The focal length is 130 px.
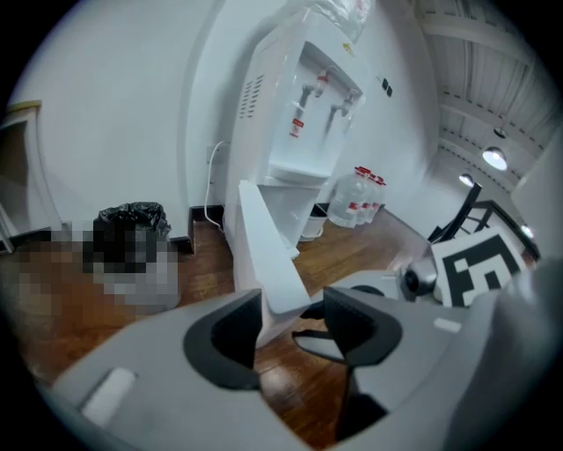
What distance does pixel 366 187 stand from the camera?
0.951m

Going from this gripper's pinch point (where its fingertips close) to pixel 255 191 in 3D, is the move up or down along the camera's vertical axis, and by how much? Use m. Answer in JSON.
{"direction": "up", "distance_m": 0.120}

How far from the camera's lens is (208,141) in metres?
0.487

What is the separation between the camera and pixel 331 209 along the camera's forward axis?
1.129 m

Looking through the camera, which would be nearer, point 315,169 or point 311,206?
point 315,169

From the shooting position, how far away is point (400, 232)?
5.002 feet

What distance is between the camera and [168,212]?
36.8 cm

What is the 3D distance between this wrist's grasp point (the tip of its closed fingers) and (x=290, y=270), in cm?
1.5

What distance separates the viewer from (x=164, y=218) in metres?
0.285

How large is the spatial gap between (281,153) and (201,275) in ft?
1.673

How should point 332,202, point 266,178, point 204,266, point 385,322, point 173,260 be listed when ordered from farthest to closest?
point 332,202 → point 204,266 → point 173,260 → point 266,178 → point 385,322

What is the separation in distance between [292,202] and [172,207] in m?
0.462

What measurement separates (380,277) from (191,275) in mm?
575

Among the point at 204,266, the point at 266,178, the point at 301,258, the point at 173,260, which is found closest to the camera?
the point at 266,178

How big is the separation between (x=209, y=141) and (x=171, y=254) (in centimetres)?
49.0

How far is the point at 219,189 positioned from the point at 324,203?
0.909 meters

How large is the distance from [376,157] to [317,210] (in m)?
1.130

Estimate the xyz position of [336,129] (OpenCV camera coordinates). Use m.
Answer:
(0.158, -0.293, 0.343)

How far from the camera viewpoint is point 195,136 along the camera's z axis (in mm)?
443

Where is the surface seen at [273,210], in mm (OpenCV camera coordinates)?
(-60, -63, 653)

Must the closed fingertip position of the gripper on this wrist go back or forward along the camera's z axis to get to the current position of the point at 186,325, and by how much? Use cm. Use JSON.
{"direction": "back", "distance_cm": 6.2}

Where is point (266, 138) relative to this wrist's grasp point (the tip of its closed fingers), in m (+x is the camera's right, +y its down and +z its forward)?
(-0.047, -0.228, 0.133)

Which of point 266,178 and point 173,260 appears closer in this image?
point 266,178

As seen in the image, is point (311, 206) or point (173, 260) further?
point (311, 206)

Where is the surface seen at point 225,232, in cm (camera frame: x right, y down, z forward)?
(-28.6, 4.1, 60.2)

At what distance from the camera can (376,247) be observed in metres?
1.004

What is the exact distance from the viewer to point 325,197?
117.9cm
